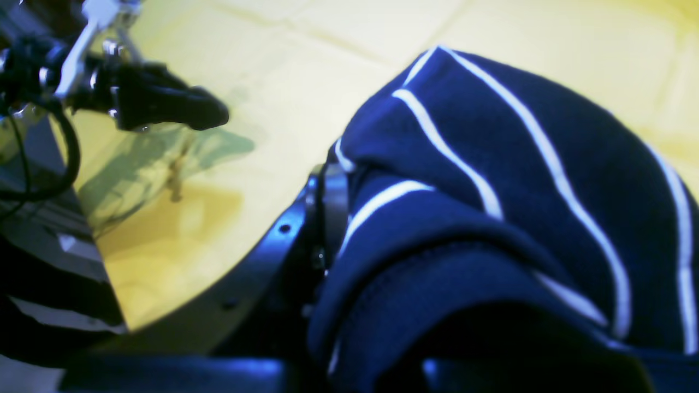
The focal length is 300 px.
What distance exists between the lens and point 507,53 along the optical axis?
1.009 feet

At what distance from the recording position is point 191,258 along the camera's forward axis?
303 mm

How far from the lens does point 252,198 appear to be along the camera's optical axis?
1.042 ft

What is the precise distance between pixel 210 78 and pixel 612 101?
477mm

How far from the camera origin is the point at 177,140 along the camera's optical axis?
0.394m

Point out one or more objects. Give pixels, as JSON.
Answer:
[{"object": "fabric", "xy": [491, 191]}]

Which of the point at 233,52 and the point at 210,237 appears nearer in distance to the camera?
the point at 210,237

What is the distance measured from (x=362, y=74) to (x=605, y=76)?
237mm

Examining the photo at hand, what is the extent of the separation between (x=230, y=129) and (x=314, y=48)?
0.511ft

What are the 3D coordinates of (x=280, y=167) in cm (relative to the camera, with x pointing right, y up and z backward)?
(-7.5, 3.2, -32.6)

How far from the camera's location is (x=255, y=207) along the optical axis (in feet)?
1.021

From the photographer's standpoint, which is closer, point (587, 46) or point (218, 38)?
point (587, 46)

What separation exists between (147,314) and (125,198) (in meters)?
0.162

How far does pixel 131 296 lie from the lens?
302mm

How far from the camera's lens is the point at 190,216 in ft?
1.079

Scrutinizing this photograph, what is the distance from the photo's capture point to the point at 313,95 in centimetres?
36.0

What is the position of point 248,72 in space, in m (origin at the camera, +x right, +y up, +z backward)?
(-0.142, 0.174, -0.417)
